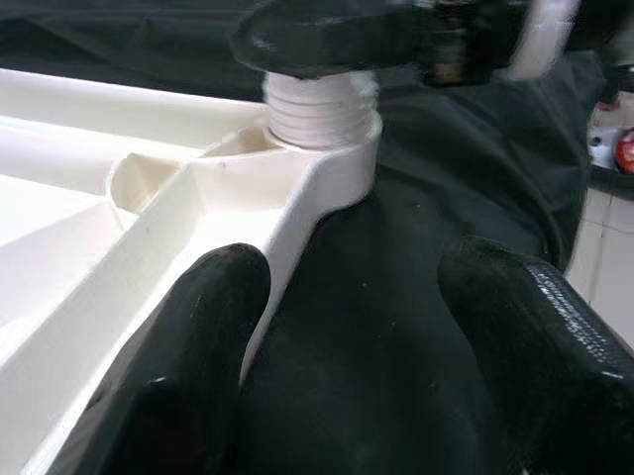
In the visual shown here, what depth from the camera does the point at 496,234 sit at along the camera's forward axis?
209 millimetres

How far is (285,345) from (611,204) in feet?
3.555

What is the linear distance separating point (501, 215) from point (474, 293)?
6.13 inches

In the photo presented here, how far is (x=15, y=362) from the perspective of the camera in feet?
0.353

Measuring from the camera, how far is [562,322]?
0.062 metres

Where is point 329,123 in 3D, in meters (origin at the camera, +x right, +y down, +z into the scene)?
(0.003, -0.049, 0.169)

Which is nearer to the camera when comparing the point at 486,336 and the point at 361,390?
the point at 486,336

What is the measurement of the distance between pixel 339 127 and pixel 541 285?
121 millimetres

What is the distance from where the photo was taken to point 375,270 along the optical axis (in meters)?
0.187

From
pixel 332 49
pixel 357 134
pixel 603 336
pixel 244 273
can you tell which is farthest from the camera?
pixel 357 134

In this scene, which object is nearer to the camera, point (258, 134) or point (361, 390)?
point (361, 390)

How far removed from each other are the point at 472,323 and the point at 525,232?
0.157 meters

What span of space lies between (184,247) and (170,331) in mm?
114

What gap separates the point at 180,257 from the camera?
0.550 ft

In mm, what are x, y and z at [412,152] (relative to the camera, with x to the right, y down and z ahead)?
(56, -53, 249)

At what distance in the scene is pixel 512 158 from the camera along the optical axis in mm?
261

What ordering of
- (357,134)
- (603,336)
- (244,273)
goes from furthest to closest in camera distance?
1. (357,134)
2. (244,273)
3. (603,336)

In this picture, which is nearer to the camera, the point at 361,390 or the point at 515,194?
the point at 361,390

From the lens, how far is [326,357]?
154mm

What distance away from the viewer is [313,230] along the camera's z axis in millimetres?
198

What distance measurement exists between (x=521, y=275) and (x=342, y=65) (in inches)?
3.85

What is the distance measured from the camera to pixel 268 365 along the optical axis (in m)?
0.151

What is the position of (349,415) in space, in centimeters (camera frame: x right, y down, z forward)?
(1.0, 6.2, 13.9)
